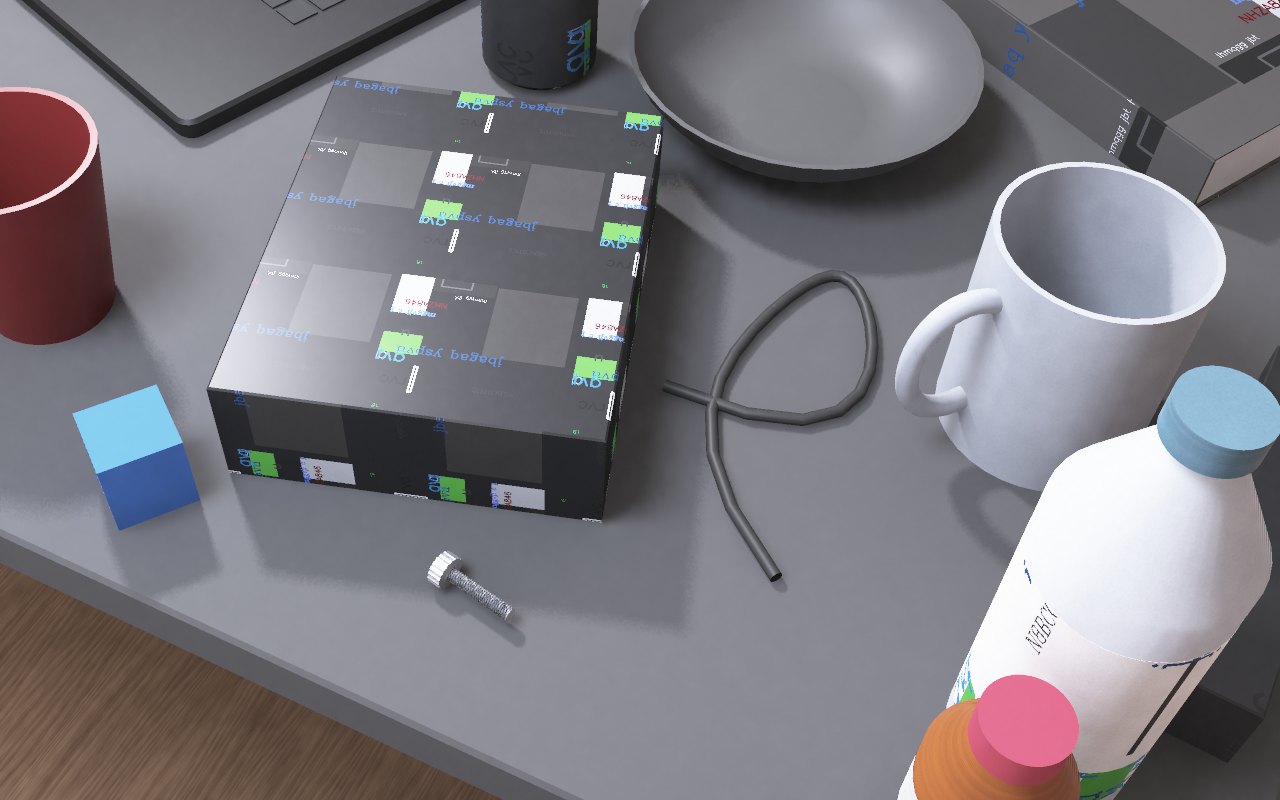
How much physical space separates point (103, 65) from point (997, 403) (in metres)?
0.491

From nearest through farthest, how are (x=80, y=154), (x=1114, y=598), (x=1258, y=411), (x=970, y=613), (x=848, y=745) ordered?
(x=1258, y=411) < (x=1114, y=598) < (x=848, y=745) < (x=970, y=613) < (x=80, y=154)

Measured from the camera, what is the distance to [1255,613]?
545mm

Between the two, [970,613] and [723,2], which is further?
[723,2]

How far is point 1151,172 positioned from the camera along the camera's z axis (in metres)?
0.751

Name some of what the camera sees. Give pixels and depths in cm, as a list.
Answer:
- bottle (1137, 571): 41.9 cm

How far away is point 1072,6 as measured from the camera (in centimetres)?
79.1

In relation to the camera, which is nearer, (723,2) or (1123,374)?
(1123,374)

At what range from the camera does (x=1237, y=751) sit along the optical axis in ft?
1.801

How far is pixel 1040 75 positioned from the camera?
2.575 feet

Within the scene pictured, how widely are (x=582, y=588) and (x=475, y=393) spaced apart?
0.292 ft

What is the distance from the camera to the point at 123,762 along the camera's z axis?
1181mm

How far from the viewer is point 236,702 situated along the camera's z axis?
4.003 feet

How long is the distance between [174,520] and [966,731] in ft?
1.076

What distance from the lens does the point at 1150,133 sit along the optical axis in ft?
2.428

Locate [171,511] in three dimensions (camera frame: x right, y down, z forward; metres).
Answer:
(-0.191, 0.046, 0.591)

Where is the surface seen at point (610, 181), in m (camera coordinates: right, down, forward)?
(-0.013, -0.098, 0.651)

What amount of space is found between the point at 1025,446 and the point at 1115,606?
186mm
